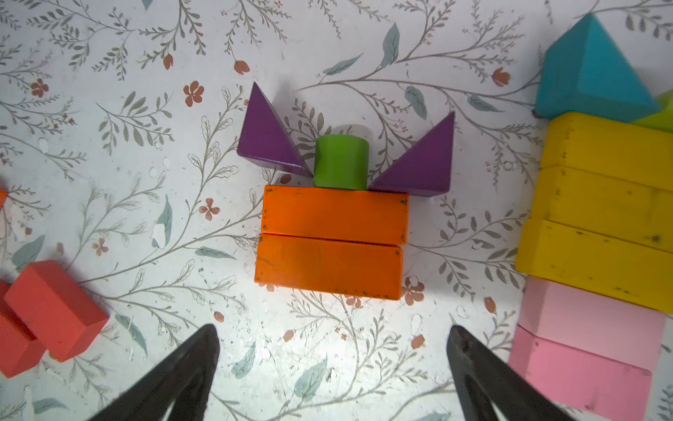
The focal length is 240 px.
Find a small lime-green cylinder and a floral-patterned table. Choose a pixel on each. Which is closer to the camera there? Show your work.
Small lime-green cylinder: at (340, 162), depth ≈ 14.2 cm
Floral-patterned table: at (109, 153), depth ≈ 17.5 cm
Compare the depths: 14.2 < 17.5
Closer to the camera: small lime-green cylinder
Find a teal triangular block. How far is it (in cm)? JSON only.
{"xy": [589, 72], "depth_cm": 12.0}
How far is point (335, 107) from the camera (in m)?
0.161
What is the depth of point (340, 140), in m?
0.142
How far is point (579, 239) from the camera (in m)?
0.129
